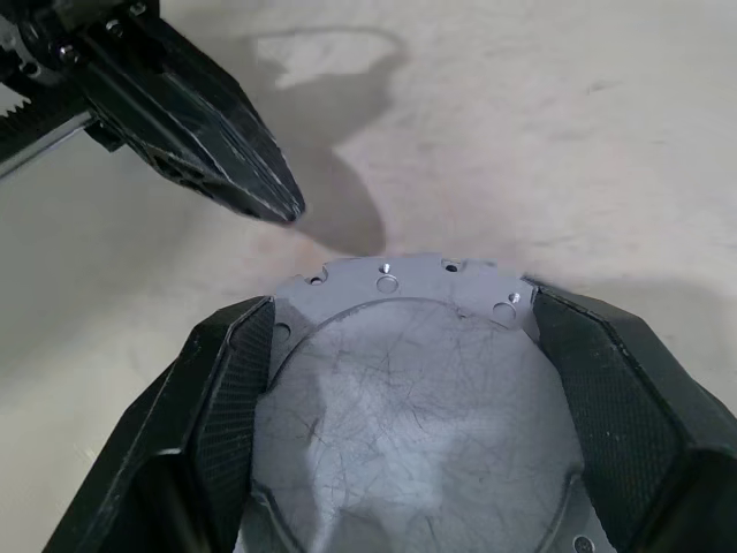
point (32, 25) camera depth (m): 0.114
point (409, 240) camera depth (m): 0.163
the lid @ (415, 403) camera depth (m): 0.089
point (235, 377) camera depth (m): 0.077
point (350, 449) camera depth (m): 0.084
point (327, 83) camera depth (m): 0.225
